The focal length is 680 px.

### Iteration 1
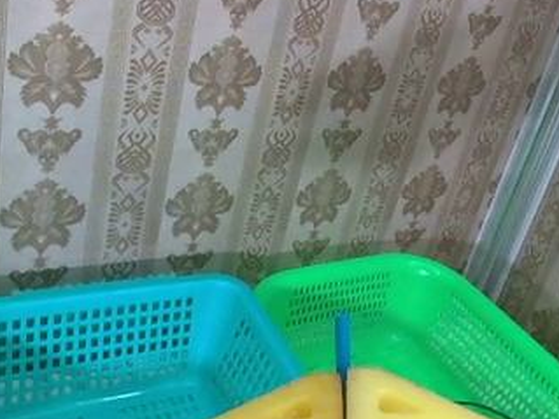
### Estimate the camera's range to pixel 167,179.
0.630 m


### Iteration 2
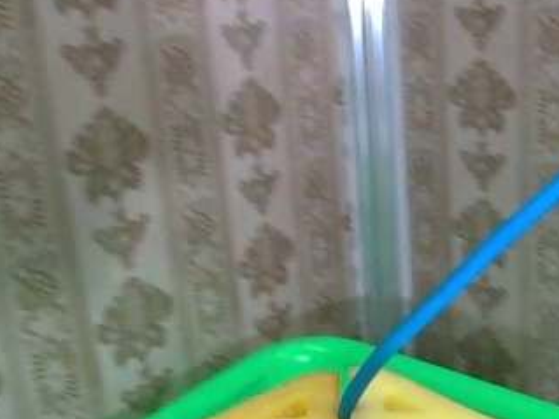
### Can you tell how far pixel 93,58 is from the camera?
0.491 m

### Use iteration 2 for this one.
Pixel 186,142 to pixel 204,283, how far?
0.123 m

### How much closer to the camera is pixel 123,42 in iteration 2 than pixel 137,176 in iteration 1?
0.109 m


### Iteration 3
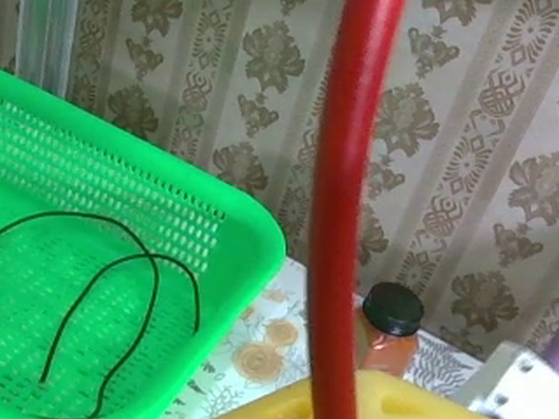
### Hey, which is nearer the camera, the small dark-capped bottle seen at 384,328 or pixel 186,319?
the small dark-capped bottle seen at 384,328

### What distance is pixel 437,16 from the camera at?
0.566 m


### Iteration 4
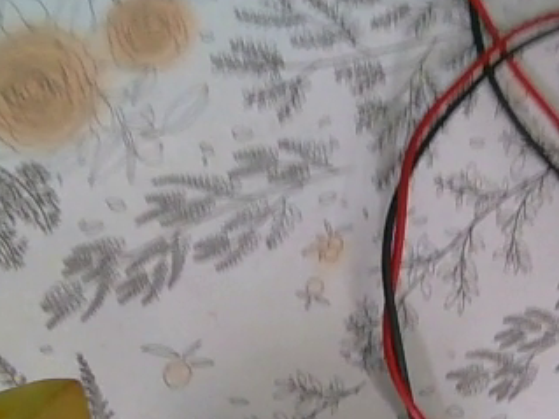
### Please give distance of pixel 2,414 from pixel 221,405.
0.145 m

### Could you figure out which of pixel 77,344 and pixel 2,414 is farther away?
pixel 77,344

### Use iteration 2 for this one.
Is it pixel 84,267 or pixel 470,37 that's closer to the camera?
pixel 84,267


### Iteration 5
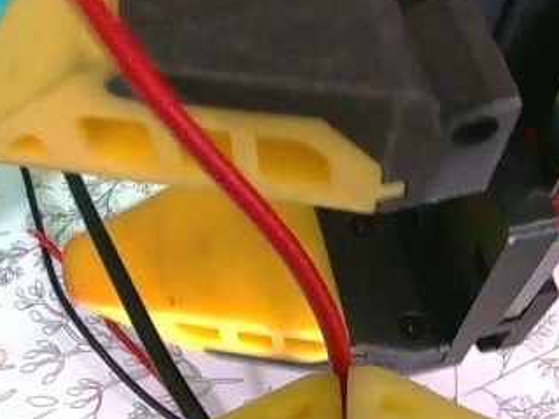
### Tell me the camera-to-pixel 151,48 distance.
0.077 m

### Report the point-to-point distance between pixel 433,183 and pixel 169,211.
0.085 m

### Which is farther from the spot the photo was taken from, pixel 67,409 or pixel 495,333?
pixel 67,409

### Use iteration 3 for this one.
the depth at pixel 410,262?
0.682 m

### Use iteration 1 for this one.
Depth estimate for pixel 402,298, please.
0.791 m

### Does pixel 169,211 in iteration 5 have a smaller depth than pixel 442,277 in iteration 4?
yep

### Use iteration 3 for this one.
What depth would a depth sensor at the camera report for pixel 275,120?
0.685 m

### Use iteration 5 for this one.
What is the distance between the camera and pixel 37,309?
0.300 m

